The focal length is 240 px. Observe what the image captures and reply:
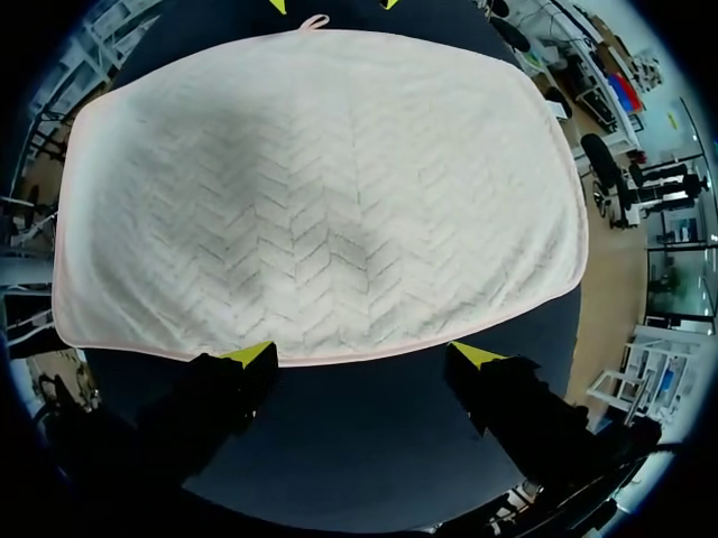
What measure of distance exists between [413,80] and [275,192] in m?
0.177

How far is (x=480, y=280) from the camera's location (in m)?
0.189

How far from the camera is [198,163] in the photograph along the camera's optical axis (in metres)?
0.149

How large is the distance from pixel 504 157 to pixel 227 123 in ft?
0.888

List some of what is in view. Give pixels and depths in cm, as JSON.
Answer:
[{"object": "towel", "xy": [315, 191], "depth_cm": 16.7}]

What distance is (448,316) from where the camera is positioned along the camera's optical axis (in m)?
0.183

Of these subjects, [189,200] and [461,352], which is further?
[189,200]

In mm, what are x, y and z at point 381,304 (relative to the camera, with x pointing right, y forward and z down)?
(13, 175, 29)

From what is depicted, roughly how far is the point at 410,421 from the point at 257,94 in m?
0.333

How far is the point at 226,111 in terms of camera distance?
152 mm

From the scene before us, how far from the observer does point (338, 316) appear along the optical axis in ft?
0.555

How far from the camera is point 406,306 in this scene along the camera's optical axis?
0.178 m

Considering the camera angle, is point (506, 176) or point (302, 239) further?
point (506, 176)

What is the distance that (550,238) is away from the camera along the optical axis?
21.3cm

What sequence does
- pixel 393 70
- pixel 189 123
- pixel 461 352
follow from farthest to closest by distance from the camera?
pixel 393 70
pixel 189 123
pixel 461 352

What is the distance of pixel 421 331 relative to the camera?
0.179m

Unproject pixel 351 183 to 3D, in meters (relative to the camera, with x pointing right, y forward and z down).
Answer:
(-0.010, 0.172, -0.062)

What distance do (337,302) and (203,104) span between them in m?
0.225
